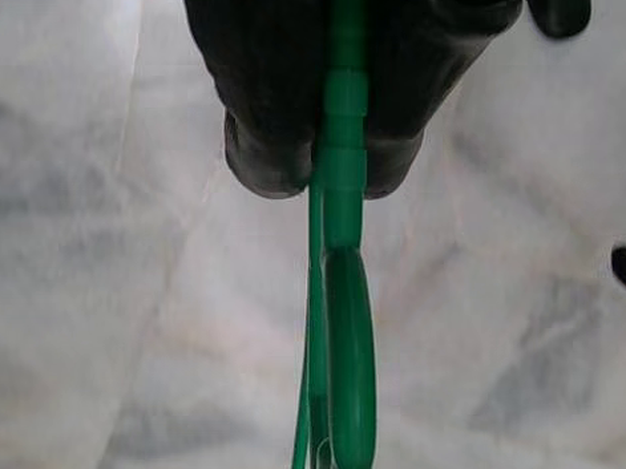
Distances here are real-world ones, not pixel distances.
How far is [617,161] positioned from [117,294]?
64.5cm

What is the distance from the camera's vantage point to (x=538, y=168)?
0.649 metres

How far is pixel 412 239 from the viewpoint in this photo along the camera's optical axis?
657 millimetres

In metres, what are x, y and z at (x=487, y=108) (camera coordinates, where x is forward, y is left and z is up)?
(0.628, -0.209, 0.152)

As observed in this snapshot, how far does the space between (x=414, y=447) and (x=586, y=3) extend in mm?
601

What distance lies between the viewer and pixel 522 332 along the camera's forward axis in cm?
69.8

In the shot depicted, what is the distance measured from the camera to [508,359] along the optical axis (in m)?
0.705

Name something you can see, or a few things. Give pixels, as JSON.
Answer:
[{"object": "green hanger", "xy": [342, 295]}]

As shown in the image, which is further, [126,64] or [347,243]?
[126,64]

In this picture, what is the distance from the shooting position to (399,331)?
2.234 feet

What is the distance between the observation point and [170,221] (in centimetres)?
63.4

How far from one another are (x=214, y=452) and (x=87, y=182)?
0.383 m

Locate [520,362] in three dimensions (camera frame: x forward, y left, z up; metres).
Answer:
(0.708, -0.278, -0.171)

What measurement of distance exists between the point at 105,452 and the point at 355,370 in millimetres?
738

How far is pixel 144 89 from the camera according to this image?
599 mm

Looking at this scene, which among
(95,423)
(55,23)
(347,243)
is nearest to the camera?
(347,243)

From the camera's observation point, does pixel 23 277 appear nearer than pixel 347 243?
No

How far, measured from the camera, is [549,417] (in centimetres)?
73.6
